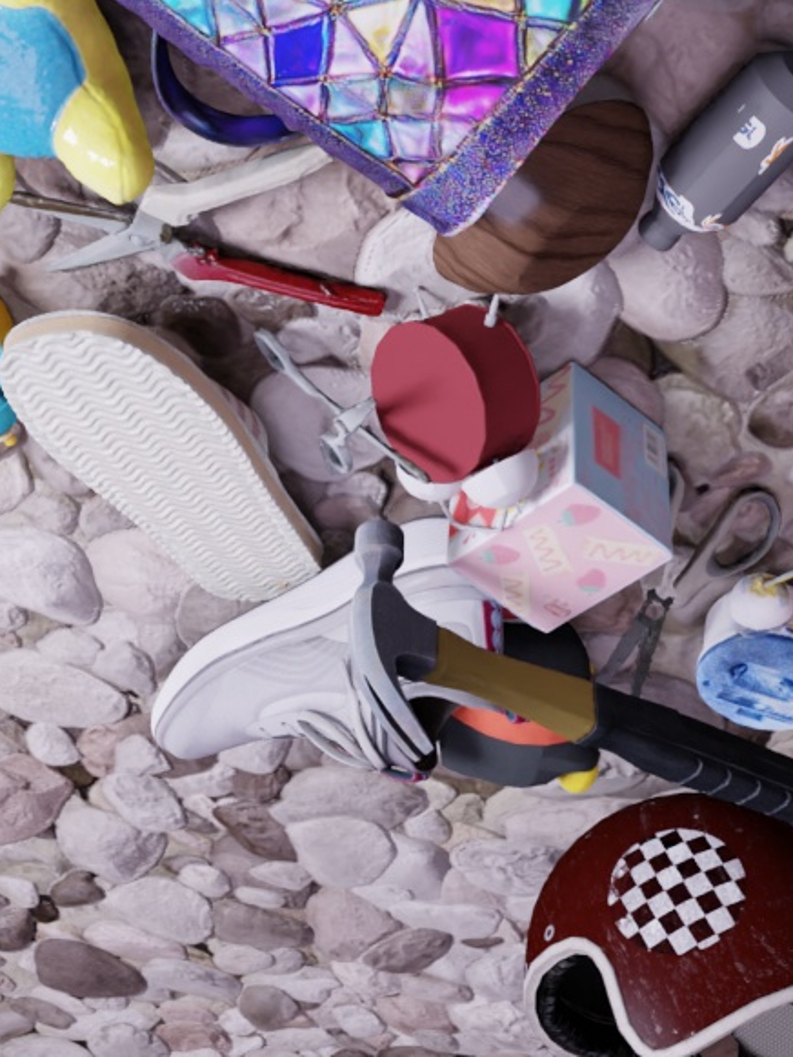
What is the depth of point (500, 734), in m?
0.956
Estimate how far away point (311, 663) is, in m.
0.926
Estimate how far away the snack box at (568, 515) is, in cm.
89.0
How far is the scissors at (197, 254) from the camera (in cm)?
81.1
